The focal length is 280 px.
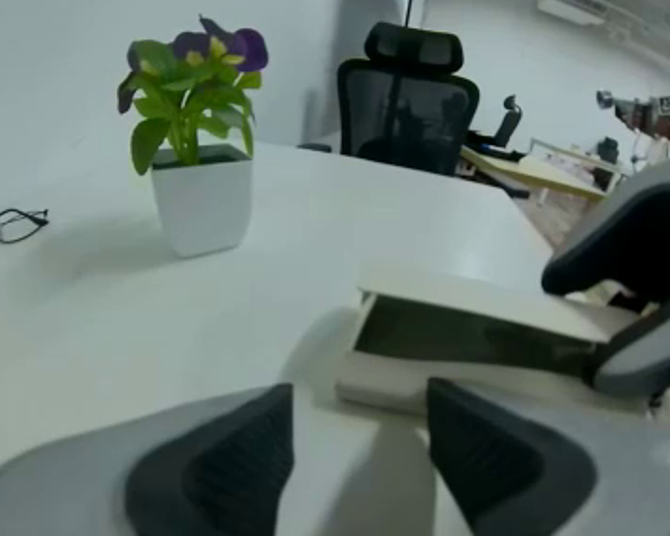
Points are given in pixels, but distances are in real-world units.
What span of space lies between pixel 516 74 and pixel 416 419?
4.45 meters

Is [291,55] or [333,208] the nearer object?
[333,208]

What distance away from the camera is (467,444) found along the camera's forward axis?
0.07 m

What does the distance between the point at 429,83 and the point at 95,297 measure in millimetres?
1043

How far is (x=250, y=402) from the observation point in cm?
8.1

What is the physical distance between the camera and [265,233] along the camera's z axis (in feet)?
0.76

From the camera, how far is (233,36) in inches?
5.23

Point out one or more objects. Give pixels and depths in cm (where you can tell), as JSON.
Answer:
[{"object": "case", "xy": [491, 342]}, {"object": "black office chair", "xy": [406, 116], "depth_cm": 88.1}]

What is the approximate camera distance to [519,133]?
3195 millimetres

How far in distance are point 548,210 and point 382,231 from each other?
3.54 m

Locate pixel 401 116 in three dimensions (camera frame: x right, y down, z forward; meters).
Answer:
(0.225, -0.520, 0.883)

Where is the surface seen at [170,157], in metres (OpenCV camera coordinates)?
(-0.114, -0.075, 0.174)

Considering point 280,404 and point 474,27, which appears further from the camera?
point 474,27

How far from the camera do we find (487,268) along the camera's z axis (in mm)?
221

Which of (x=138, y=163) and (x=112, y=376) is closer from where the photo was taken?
(x=112, y=376)

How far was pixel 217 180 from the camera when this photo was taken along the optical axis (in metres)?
0.17

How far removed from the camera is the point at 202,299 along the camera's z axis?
0.527 feet

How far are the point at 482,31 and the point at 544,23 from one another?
925 millimetres
